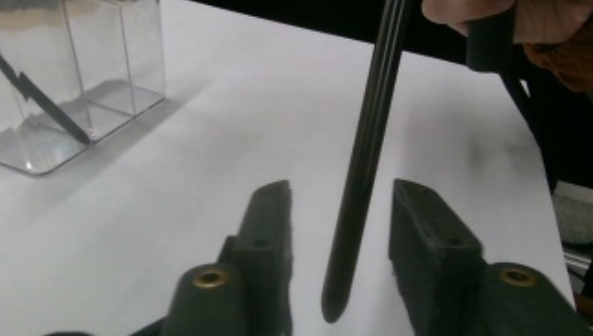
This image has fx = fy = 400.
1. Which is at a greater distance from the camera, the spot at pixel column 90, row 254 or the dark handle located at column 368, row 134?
spot at pixel column 90, row 254
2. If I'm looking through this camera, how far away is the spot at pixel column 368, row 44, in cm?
49.8
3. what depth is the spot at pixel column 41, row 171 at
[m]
0.232
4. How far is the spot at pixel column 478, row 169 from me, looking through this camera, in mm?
299
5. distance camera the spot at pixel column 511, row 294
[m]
0.064
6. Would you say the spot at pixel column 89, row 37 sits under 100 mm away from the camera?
no
